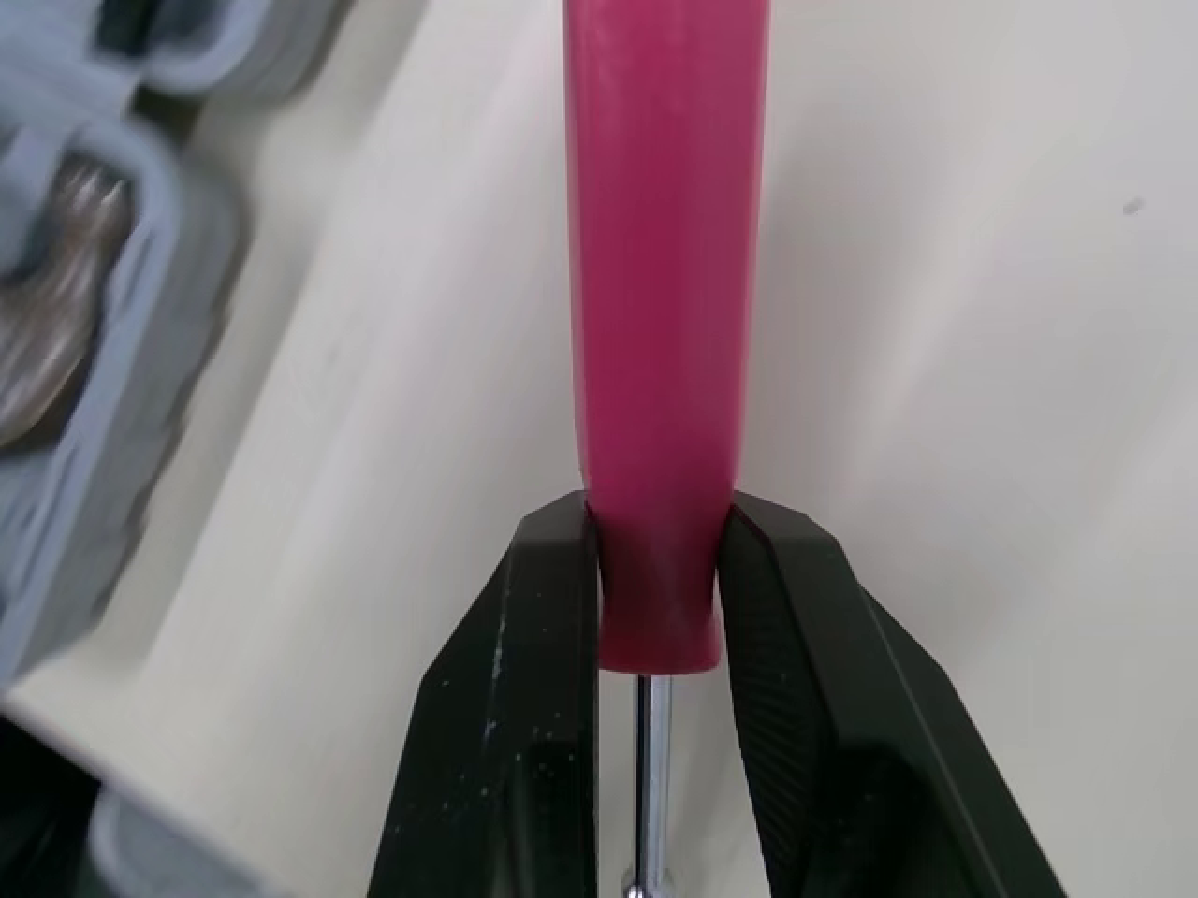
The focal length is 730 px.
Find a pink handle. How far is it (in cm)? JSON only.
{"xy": [663, 73], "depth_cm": 7.0}
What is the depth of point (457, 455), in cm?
14.0
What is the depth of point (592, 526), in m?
0.086
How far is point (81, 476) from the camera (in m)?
0.135
